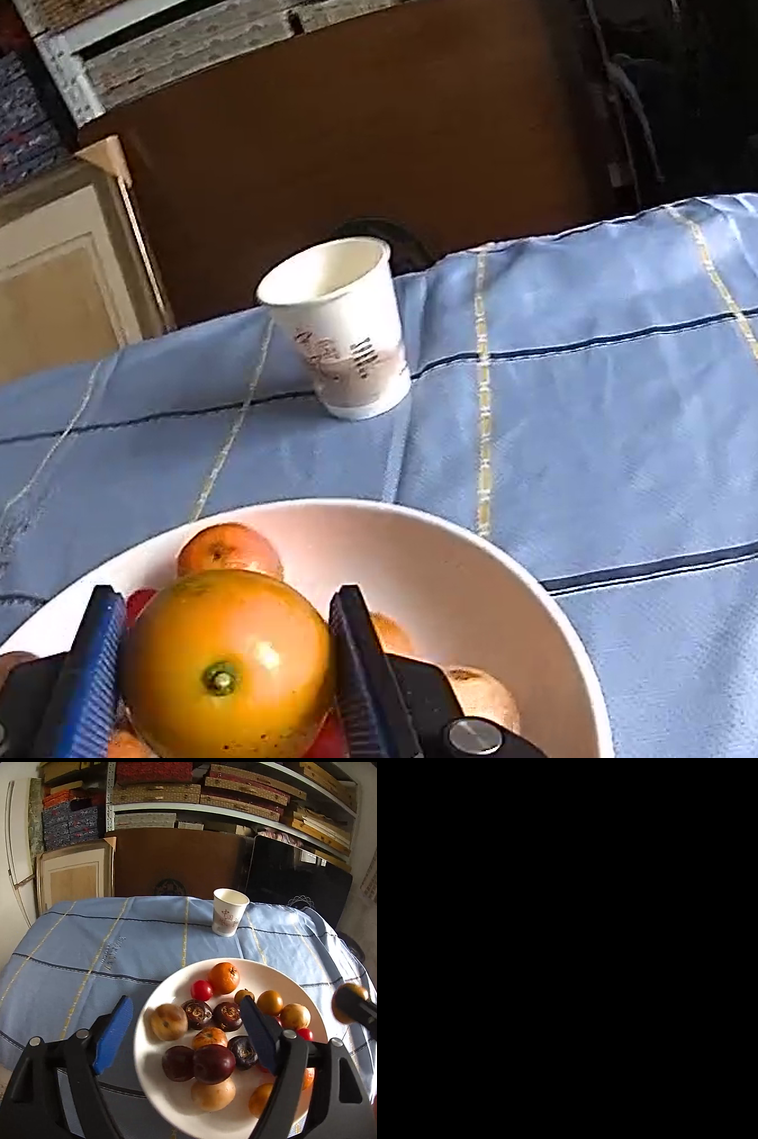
<question>Compute the depth of the plate @ (x=562, y=642) in camera coordinates. A rough figure will do.</question>
<answer>201 millimeters</answer>
<question>What's the length of the vector from the yellow-orange round fruit @ (x=231, y=675) to the cup @ (x=343, y=329)? A rough figure will do.</question>
<answer>271 millimeters</answer>
<question>Compare the yellow-orange round fruit @ (x=231, y=675) with the cup @ (x=343, y=329): which one is closer to the camera?</question>
<answer>the yellow-orange round fruit</answer>
<question>camera to the point at (x=717, y=625) distance pls
A rough figure will do.</question>
<answer>225 millimeters</answer>
<question>How far does the camera sit from the point at (x=183, y=606)? A rough figure will do.</question>
<answer>102 millimeters</answer>
